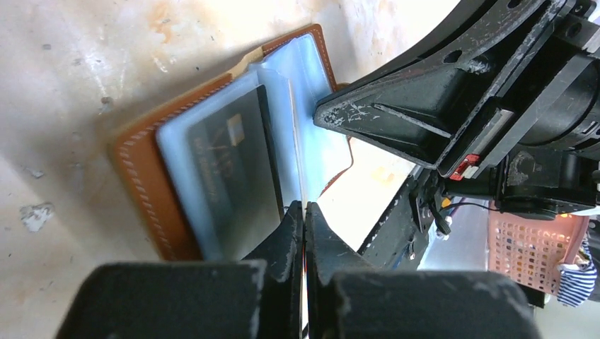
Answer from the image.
Please compute the straight-line distance between the surface at (390, 146) and the dark card seen at (233, 165). No need to be exact. Reply in plain English.
Straight-line distance, the surface at (390, 146) to the dark card seen at (233, 165): 0.10 m.
Going by depth from the camera, is the surface at (131, 92) the nearer one relative to the surface at (299, 109)? (Y/N)
Y
What's the camera's distance to the dark card seen at (233, 165)? No need to be exact. Answer in a sentence.
The camera's distance to the dark card seen at (233, 165) comes out to 0.13 m.
Could you tell me how far apart the surface at (366, 207) and the surface at (131, 92) really are? No need to be exact. Answer in a sentence.
A string stretched from the surface at (366, 207) to the surface at (131, 92) would measure 0.21 m.
Estimate the distance that separates the surface at (299, 109) and the surface at (209, 147). No need to be exact. Answer in a sentence.
The vector from the surface at (299, 109) to the surface at (209, 147) has a length of 0.07 m.
